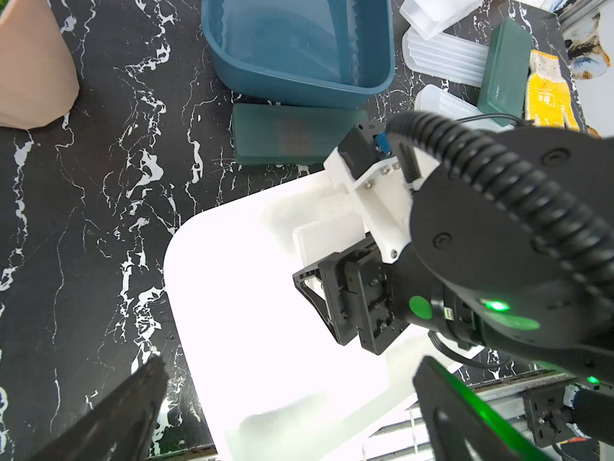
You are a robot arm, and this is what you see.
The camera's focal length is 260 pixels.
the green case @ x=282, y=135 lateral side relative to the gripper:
left
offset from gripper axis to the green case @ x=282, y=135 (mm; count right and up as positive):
-14, 34
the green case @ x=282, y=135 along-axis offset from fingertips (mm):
284
